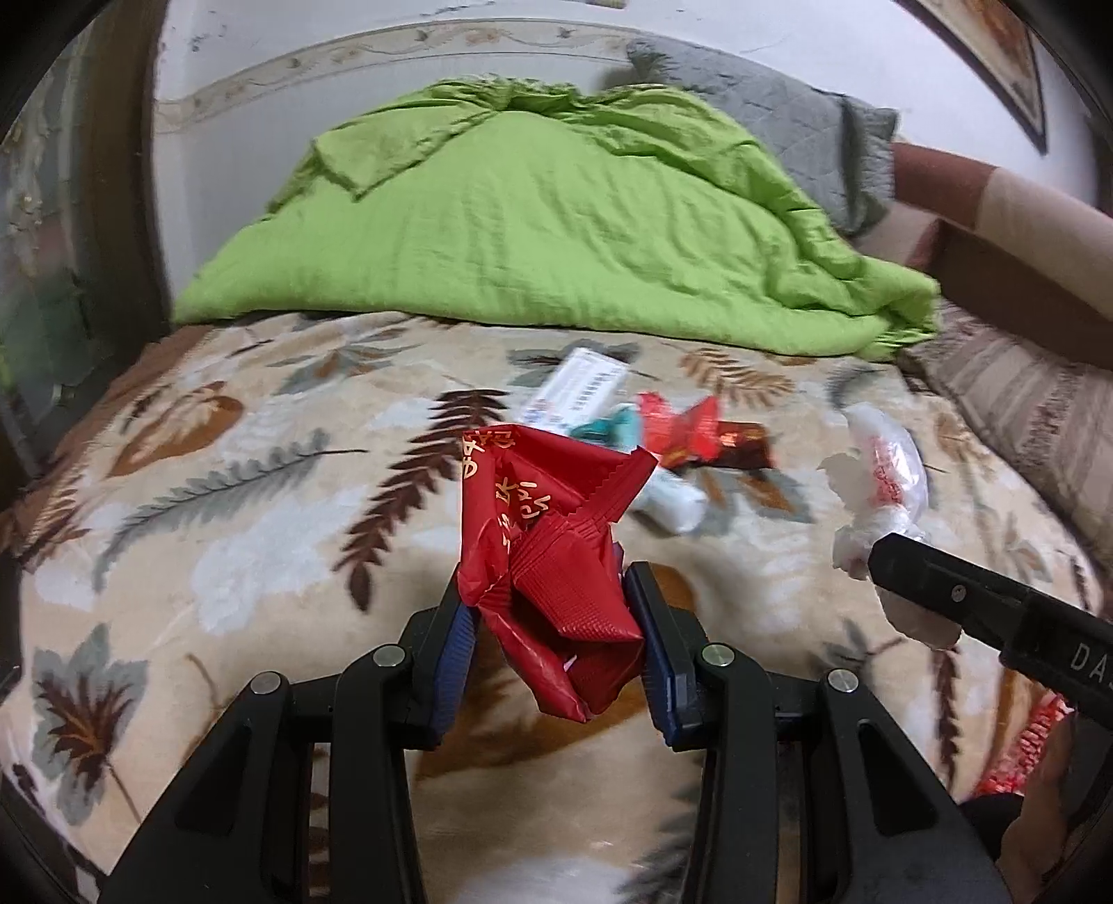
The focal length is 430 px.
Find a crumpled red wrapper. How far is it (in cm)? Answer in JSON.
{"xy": [550, 550], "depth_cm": 10.3}
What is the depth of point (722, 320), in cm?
51.5
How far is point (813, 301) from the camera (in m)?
0.568
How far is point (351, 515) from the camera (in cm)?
24.0
